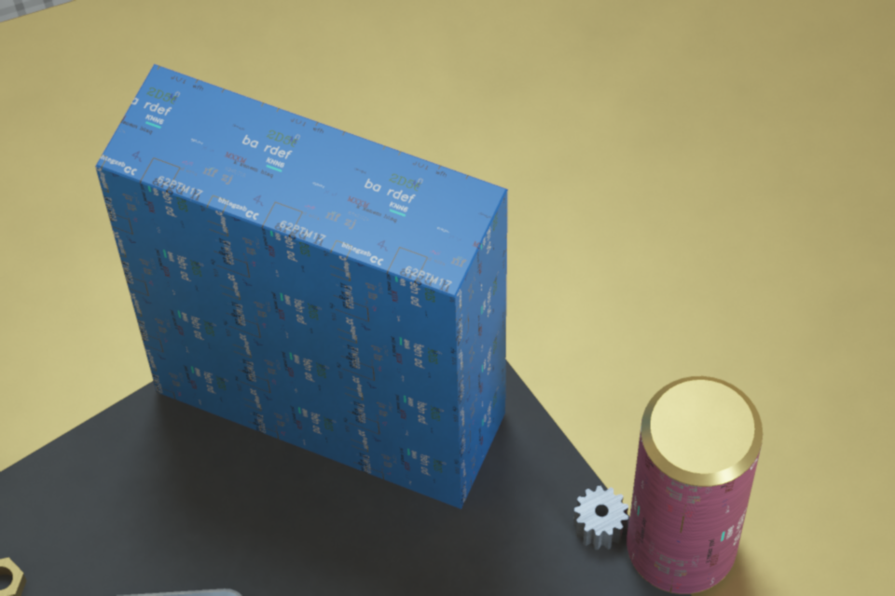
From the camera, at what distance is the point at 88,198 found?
1.282m

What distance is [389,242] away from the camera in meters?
1.016

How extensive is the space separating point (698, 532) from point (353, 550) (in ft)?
0.589

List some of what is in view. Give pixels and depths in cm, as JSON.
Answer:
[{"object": "box", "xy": [312, 281], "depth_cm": 104.5}, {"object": "can", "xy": [693, 483], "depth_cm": 105.6}]

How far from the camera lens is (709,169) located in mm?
1284

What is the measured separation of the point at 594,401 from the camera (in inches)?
48.06

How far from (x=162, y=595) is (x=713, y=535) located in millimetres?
264

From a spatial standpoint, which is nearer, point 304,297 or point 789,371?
point 304,297

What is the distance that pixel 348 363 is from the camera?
110.2cm

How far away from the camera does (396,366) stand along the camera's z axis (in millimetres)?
1083

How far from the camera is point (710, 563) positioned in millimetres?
1138

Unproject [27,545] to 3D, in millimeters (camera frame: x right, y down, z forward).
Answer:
(-203, 120, 1188)

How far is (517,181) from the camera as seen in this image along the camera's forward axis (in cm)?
128.3

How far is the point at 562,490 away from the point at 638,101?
0.754ft

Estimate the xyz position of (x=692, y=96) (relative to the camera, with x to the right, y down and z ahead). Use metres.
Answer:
(0.130, -0.107, 1.306)

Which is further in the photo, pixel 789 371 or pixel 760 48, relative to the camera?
pixel 760 48

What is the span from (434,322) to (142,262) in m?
0.151

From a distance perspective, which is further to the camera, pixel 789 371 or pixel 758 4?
pixel 758 4
